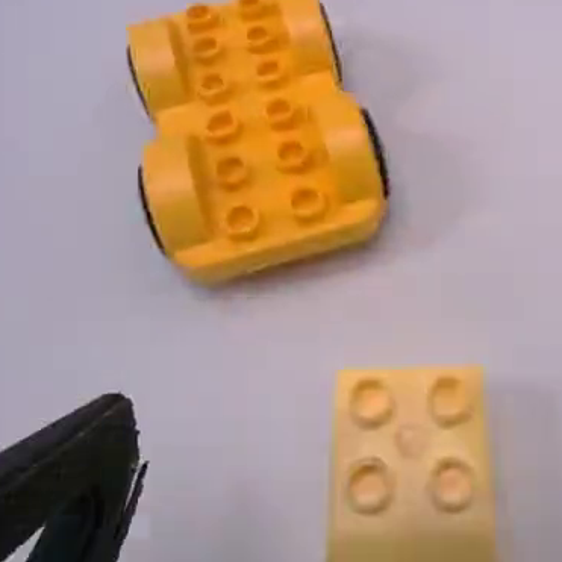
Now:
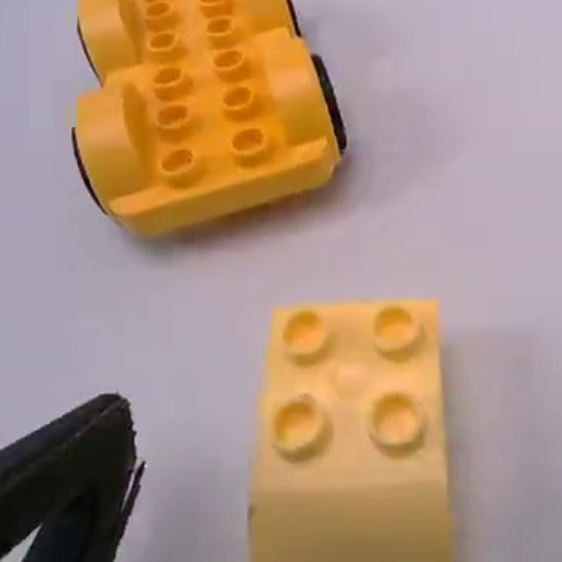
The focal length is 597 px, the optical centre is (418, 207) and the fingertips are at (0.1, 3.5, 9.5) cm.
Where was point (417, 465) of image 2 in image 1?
[470, 520]
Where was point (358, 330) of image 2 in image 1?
[416, 397]
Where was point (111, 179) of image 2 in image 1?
[177, 232]
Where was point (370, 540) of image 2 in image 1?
out of view
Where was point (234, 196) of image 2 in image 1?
[290, 250]
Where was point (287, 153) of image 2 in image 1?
[339, 212]
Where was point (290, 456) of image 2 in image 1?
[362, 511]
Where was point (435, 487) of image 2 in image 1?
[486, 541]
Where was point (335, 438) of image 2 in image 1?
[399, 495]
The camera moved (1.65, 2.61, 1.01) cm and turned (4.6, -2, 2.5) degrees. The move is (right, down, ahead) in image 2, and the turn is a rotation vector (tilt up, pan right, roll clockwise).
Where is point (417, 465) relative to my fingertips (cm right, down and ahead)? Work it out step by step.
Same point in image 1: (470, 520)
Lens distortion: small
Corrected for the turn = (470, 520) rotated by (-4.6, 2, -2.5) degrees = (509, 582)
Parallax in y = 582 - 465 = 117 px
Pixels from centre = 582 - 207 = 375 px
Depth = (focal length × move down - pixels from centre × move ahead) / parallax = (597 × 2.61 - 375 × 1.01) / 117 = (1558.17 - 378.75) / 117 = 1179.42 / 117 = 10.1 cm
Right of the camera = (x - centre x) × depth / focal length = (417 - 418) × 10.1 / 597 = 0.0 cm
Down from the camera = (y - centre y) × depth / focal length = (465 - 207) × 10.1 / 597 = 4.4 cm
From the fingertips = (right, down, depth) - fingertips = (0.0, 4.4, 10.1) - (0.1, 3.5, 9.5) = (-0.1, 0.9, 0.6) cm
Is that point where the fingertips would close? maybe
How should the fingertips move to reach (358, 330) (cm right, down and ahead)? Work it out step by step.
Same point in image 1: (416, 397)
Lens distortion: small
Corrected for the turn = (416, 397) rotated by (-4.6, 2, -2.5) degrees = (447, 451)
Parallax in y = 451 - 330 = 121 px
Pixels from centre = 451 - 207 = 244 px
Depth = (focal length × move down - pixels from centre × move ahead) / parallax = (597 × 2.61 - 244 × 1.01) / 121 = (1558.17 - 246.44) / 121 = 1311.73 / 121 = 10.8 cm
Right of the camera = (x - centre x) × depth / focal length = (358 - 418) × 10.8 / 597 = -1.1 cm
Down from the camera = (y - centre y) × depth / focal length = (330 - 207) × 10.8 / 597 = 2.2 cm
From the fingertips = (right, down, depth) - fingertips = (-1.1, 2.2, 10.8) - (0.1, 3.5, 9.5) = (-1.2, -1.3, 1.3) cm
Is that point where the fingertips would close? no
